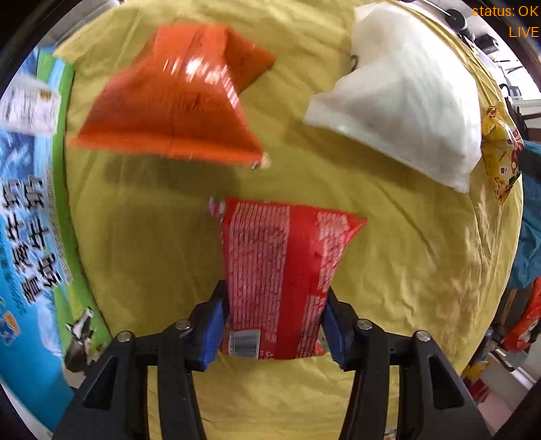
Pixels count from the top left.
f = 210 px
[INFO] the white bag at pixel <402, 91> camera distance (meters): 0.063
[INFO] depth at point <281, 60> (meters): 0.088
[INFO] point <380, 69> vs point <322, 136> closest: point <380, 69>
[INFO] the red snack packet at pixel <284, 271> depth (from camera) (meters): 0.089
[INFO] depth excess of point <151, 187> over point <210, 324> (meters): 0.024
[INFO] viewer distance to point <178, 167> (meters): 0.099
